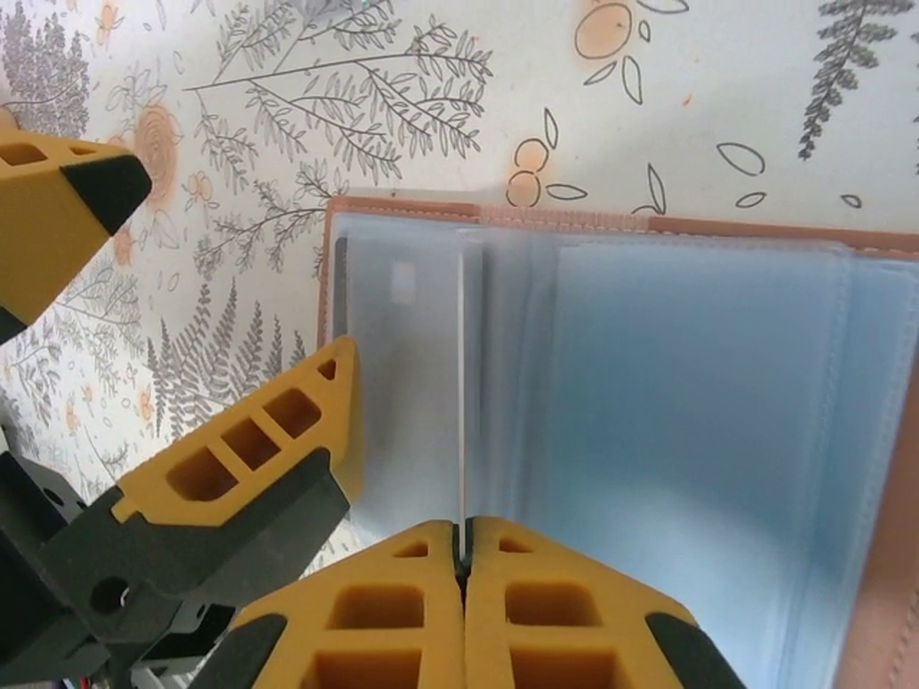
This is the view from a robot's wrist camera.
> Where does the card holder near (x=681, y=402) sit laterally compared with the fingertips?
4 cm right, roughly.
> For the tool to point directly at the card holder near (x=681, y=402), does it move up or down in the camera picture?
The answer is up.
